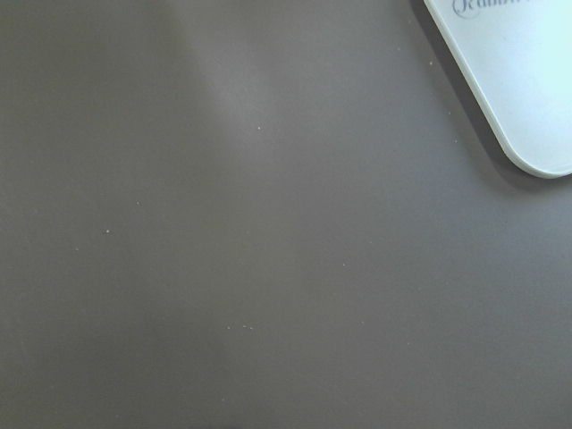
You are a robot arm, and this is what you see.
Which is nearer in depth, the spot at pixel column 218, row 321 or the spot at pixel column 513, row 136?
Looks like the spot at pixel column 218, row 321.
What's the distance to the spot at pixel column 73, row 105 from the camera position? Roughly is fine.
0.28 metres or so.
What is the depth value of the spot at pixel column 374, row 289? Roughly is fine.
0.26 metres.
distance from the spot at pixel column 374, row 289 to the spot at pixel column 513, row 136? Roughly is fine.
Just about 0.17 metres.
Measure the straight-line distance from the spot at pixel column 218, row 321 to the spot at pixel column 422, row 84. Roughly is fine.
They're about 0.23 metres apart.
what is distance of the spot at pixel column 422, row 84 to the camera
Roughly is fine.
It's about 0.32 metres away.
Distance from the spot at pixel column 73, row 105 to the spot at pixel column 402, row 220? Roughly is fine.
They're about 0.23 metres apart.
